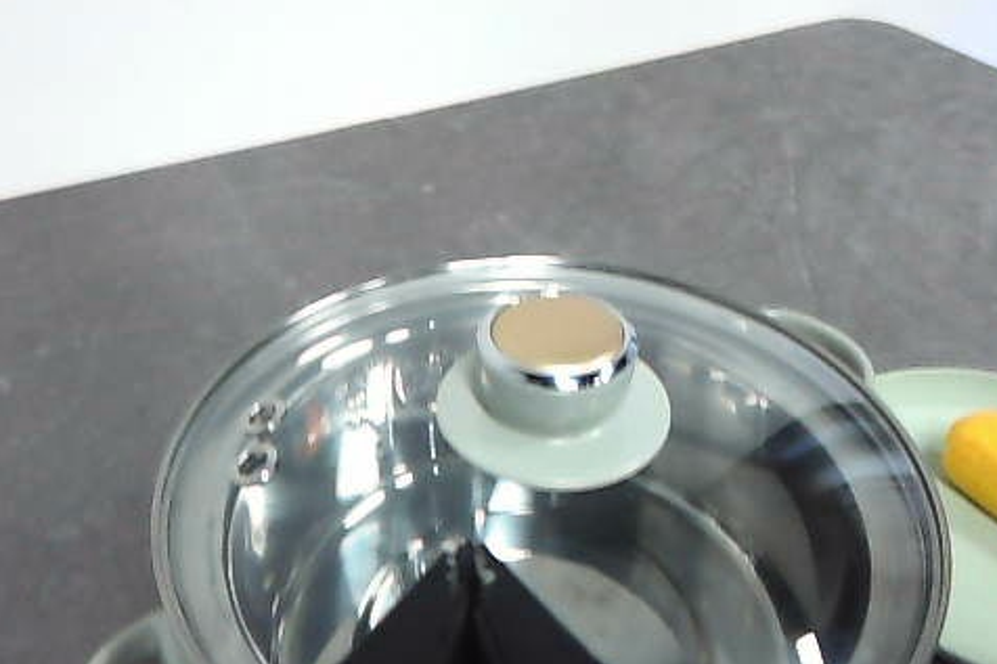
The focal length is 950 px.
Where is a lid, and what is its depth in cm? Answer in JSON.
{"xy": [784, 528], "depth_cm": 35.2}
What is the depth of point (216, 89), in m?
0.756
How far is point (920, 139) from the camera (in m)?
0.786
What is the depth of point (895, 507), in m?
0.304
